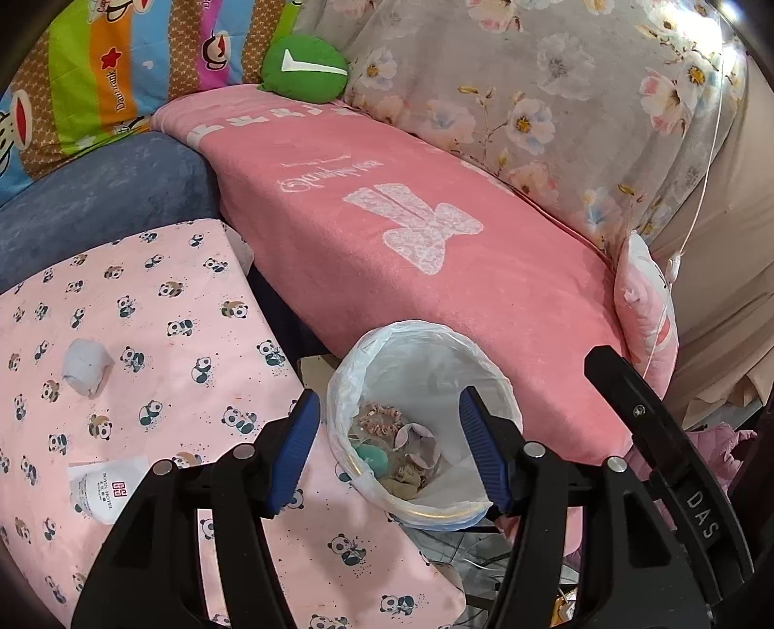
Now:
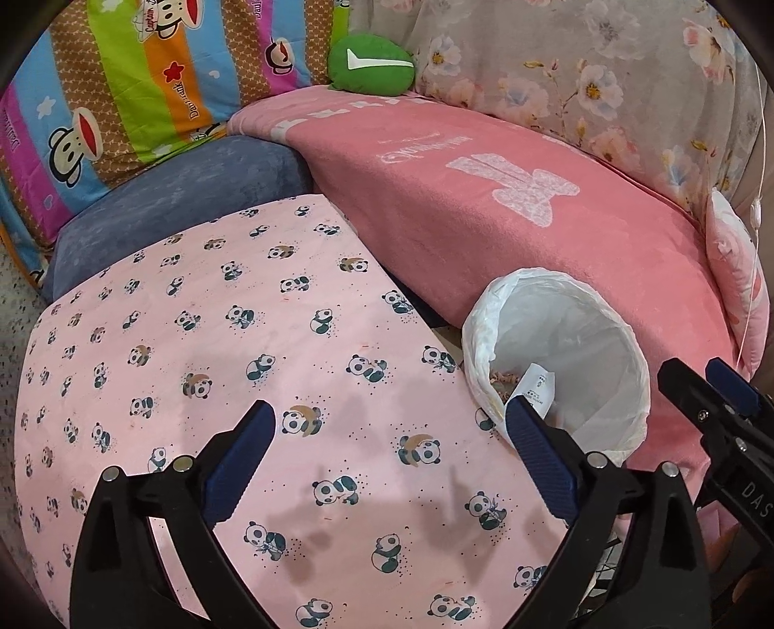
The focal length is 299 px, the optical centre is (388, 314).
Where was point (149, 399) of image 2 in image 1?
[63, 437]
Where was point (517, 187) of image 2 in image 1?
[414, 226]
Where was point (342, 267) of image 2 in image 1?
[224, 312]
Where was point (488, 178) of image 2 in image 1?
[384, 216]
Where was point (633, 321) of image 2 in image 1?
[513, 373]
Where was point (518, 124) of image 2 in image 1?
[438, 147]
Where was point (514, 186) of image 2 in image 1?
[411, 224]
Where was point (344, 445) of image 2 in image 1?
hidden
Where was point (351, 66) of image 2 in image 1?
[285, 68]
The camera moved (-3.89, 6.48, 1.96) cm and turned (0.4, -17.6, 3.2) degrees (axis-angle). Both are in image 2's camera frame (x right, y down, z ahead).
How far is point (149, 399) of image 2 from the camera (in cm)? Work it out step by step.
Same point in image 1: (63, 437)
Lens distortion: too large to triangulate
Estimated depth ≈ 22.4 cm
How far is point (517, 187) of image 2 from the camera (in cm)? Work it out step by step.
Same point in image 1: (414, 226)
Lens distortion: too large to triangulate
Estimated depth ≈ 45.8 cm
